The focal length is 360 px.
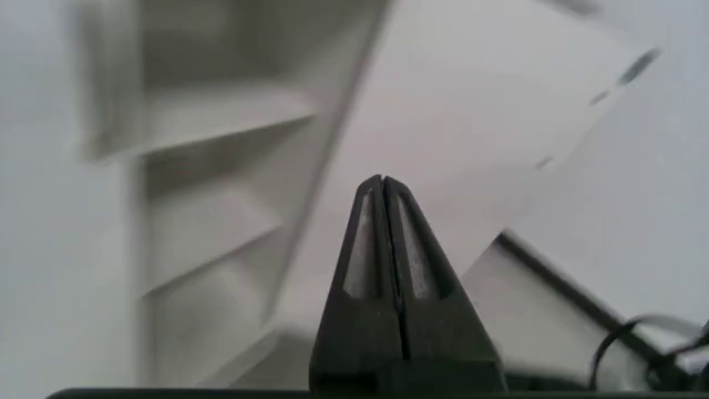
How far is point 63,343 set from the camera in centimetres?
19.2

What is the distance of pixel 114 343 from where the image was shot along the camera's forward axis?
21.7 centimetres

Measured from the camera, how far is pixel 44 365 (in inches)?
7.33

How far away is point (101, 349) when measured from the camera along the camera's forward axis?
0.209m

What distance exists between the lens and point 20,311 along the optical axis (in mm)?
170

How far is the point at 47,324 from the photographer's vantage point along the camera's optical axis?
183mm

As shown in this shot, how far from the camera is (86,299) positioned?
199 mm

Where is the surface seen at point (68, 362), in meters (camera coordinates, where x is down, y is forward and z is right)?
(0.087, 0.195, -0.155)

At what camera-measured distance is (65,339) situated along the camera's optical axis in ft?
0.631

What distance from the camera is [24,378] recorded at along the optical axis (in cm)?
17.9
